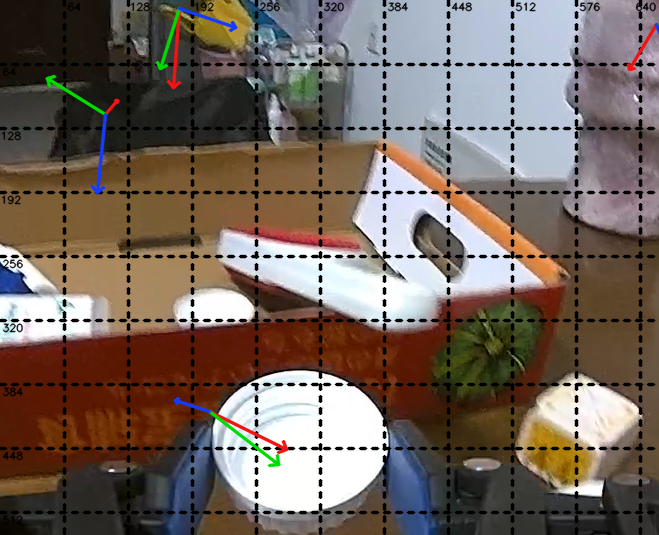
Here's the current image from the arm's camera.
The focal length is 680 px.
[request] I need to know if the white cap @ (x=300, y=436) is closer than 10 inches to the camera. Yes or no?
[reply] yes
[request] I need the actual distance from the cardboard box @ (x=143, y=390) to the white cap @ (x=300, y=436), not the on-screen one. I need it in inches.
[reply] 4.6 inches
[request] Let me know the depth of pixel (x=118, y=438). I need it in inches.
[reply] 10.3 inches
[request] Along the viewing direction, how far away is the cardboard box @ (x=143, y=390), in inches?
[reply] 10.0 inches
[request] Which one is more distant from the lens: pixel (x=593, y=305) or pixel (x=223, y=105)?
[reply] pixel (x=223, y=105)
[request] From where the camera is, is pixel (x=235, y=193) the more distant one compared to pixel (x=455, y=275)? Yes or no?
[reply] yes
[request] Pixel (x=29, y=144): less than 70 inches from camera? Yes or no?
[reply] no
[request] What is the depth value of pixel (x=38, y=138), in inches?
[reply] 126.1 inches
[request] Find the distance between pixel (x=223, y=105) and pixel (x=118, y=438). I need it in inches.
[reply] 52.4 inches
